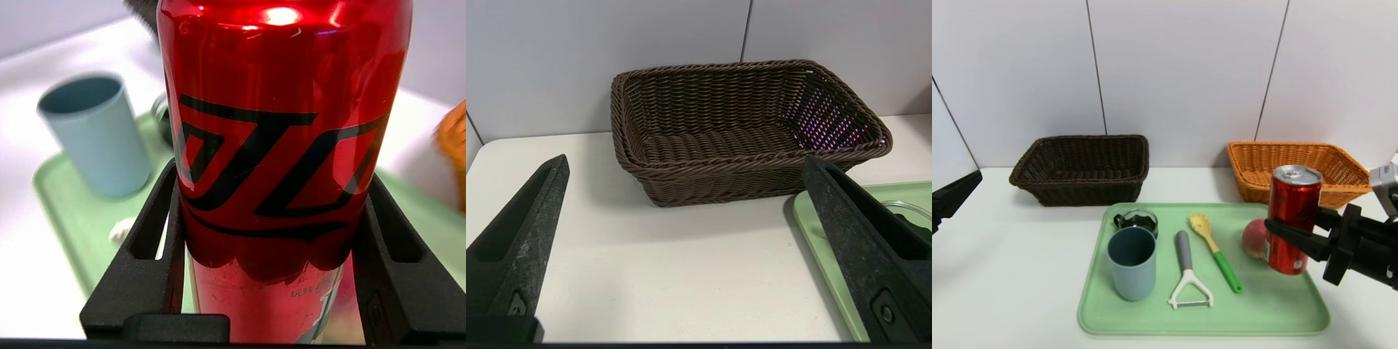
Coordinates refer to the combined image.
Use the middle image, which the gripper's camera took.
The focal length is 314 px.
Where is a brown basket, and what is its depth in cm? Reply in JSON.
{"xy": [738, 121], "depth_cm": 48.5}
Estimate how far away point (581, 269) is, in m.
0.34
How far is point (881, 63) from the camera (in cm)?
45.9
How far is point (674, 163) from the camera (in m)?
0.31
